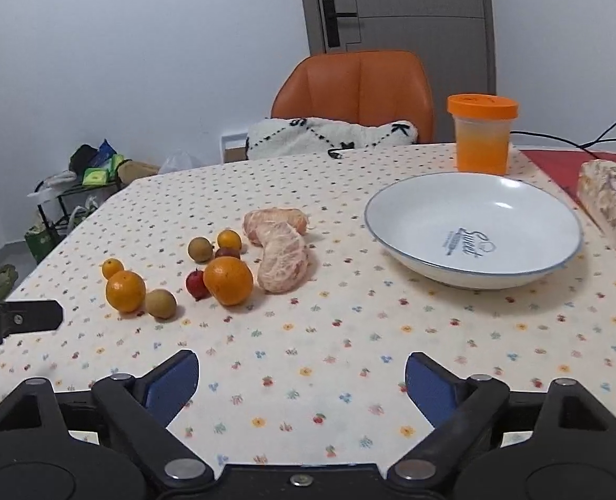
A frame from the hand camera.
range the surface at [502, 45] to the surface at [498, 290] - 1.66 m
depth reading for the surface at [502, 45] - 1.44 m
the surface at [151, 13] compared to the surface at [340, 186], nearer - the surface at [340, 186]
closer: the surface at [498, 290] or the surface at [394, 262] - the surface at [498, 290]
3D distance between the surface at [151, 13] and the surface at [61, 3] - 0.58 m
